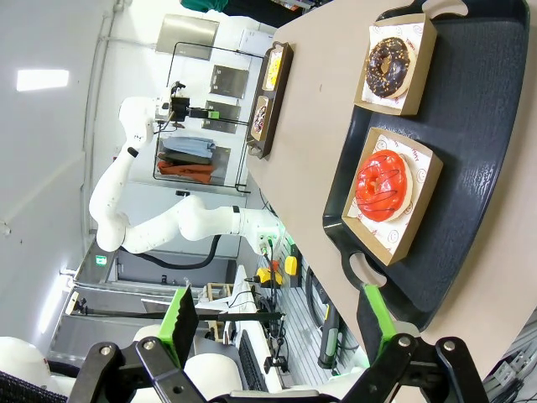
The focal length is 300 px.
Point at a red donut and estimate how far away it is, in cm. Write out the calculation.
Position in the image: (382, 185)
Edges: (378, 222), (389, 150)
Apparent span = sqrt((389 - 378)^2 + (222 - 150)^2) = 73 px
True span ≈ 9.0 cm
Distance from the camera = focal length * true span / apparent span = 300 * 9.0 / 73 = 37.0 cm
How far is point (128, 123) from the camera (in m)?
0.932
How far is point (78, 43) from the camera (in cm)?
271.4
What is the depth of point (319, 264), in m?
0.578
